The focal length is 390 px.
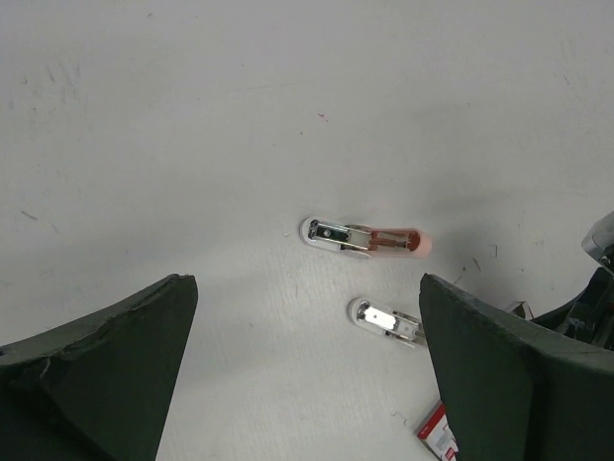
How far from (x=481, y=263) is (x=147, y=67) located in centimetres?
36.8

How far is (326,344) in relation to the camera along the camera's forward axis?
34.3 centimetres

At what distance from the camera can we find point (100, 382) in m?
0.08

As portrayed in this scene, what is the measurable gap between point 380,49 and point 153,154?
250 millimetres

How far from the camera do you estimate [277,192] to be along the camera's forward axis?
13.77 inches

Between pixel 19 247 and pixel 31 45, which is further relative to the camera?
pixel 31 45

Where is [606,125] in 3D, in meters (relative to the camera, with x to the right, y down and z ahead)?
(0.366, -0.128, 0.473)

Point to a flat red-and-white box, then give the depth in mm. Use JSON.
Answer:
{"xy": [438, 438], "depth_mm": 341}

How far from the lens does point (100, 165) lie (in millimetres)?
313

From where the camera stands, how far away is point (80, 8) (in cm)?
32.6

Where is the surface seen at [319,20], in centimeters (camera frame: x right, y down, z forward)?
(1.2, -20.9, 38.6)

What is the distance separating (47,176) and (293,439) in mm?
293

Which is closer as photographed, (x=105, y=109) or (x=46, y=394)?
(x=46, y=394)

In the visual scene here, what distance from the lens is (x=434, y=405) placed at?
36.2 centimetres

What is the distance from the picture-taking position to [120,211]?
31.2cm

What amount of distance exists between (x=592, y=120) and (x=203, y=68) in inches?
17.91

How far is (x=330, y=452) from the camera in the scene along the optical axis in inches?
13.02

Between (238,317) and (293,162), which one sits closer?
(238,317)
